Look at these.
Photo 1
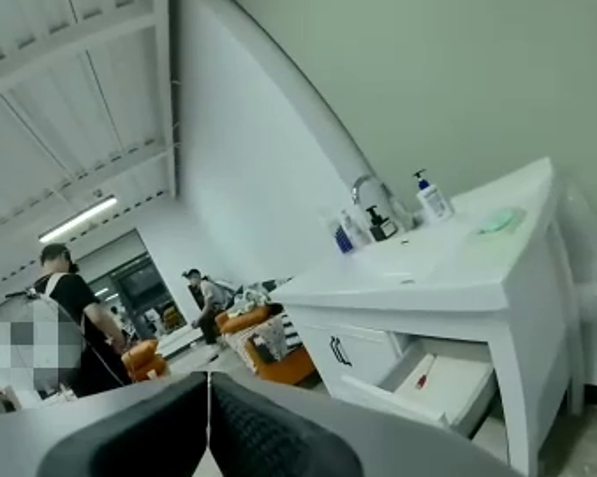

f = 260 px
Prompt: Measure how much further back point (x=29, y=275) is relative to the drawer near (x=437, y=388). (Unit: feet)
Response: 7 feet

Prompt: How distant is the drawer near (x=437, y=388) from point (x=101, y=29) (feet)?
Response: 8 feet

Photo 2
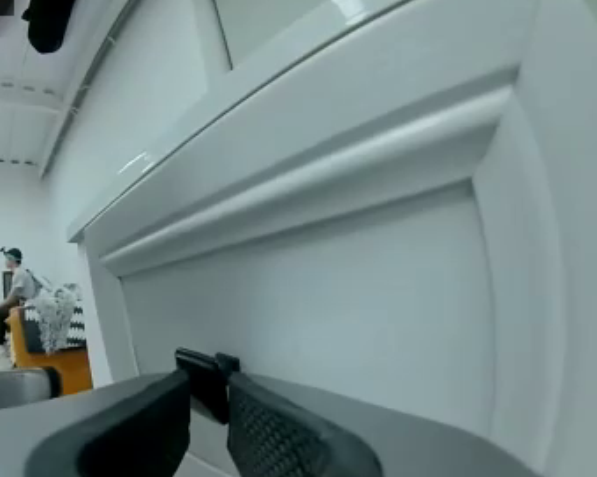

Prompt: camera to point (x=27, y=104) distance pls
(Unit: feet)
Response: 6 feet

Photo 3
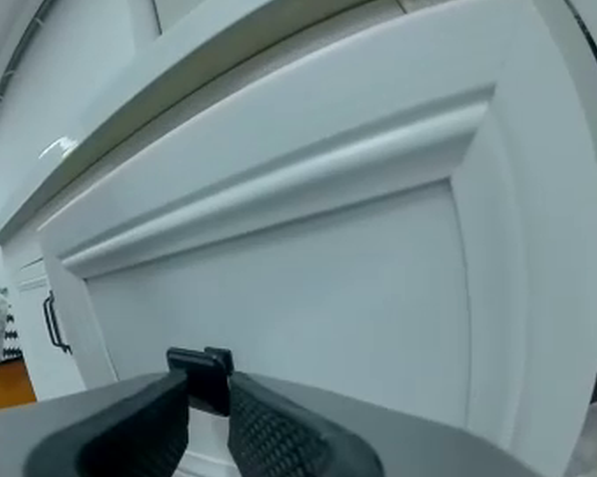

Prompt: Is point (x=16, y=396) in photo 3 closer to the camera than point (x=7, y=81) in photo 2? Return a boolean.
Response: True

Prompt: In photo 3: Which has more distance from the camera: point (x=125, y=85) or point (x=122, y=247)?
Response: Point (x=125, y=85)

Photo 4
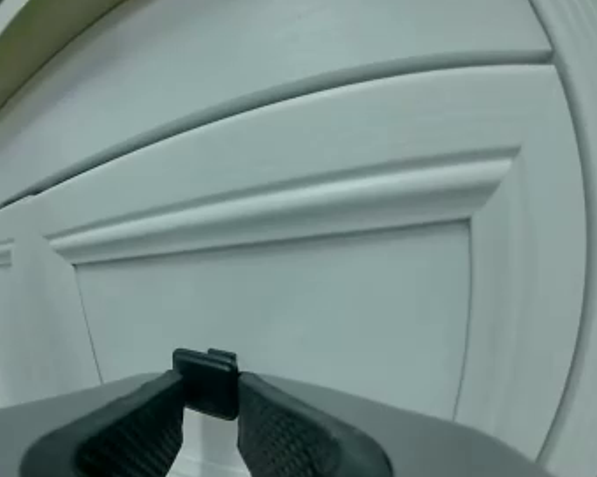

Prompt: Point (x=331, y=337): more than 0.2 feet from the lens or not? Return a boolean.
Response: True

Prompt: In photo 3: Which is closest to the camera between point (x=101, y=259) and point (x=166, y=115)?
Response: Point (x=101, y=259)

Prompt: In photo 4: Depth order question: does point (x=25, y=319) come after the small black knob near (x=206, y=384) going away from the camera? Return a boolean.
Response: True

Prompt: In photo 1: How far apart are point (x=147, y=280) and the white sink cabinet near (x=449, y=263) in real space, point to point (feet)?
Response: 14 feet

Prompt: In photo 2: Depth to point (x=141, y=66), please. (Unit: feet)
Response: 4 feet

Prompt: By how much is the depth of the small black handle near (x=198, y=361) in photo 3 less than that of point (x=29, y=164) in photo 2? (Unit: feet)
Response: 8 feet

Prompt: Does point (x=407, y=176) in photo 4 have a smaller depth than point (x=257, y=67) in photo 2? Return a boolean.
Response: True

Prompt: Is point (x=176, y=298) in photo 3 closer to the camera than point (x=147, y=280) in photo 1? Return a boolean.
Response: True

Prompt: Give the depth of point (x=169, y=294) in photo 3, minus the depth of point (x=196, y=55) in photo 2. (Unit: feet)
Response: -3 feet

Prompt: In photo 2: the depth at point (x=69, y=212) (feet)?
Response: 7 feet

